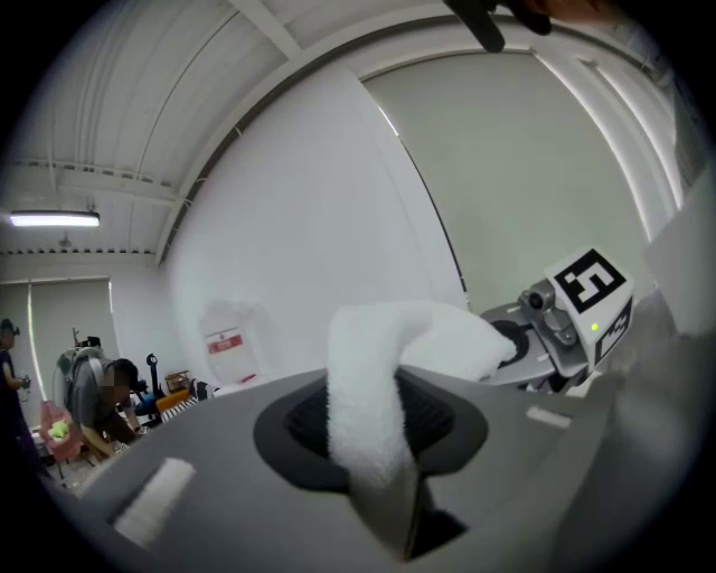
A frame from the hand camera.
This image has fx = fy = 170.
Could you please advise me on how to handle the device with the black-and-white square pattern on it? Hold it steadily by its body and avoid scratching or covering the printed pattern.
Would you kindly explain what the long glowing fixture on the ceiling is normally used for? It is normally used to light up the room.
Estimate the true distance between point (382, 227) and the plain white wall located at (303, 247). about 355 mm
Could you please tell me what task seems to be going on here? Handling a white fluffy cloth
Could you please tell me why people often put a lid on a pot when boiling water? A lid keeps the heat in, so the water boils sooner and uses less energy.
